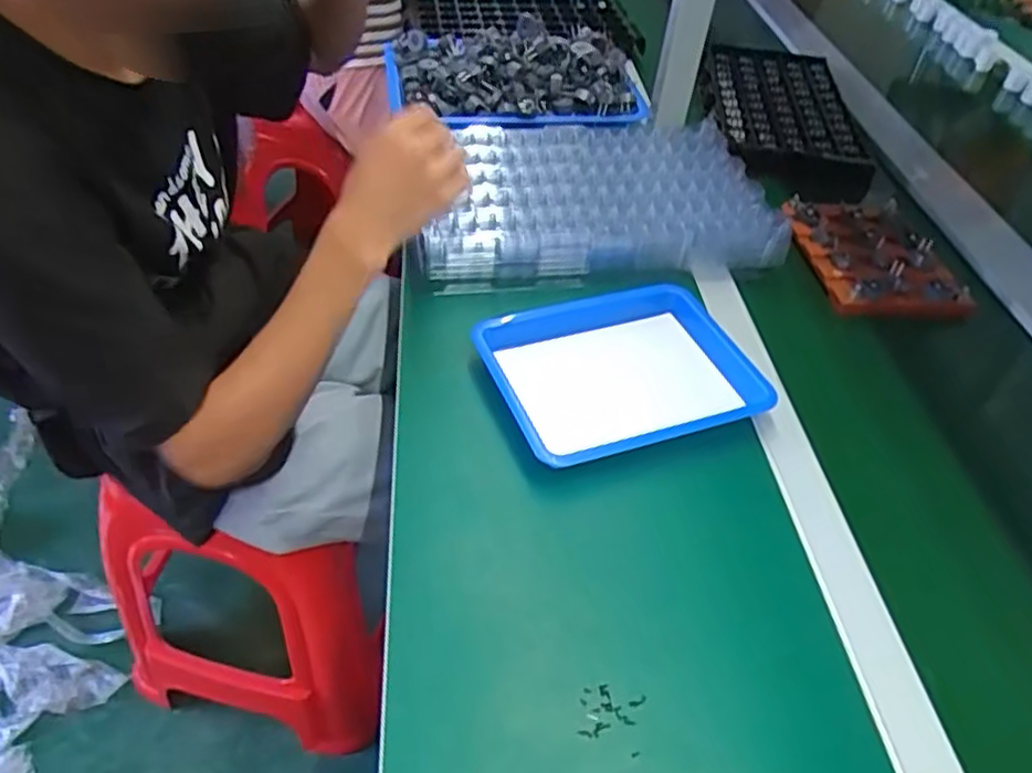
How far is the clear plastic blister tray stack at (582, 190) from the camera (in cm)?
81.9
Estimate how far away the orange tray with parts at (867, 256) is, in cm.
83.0
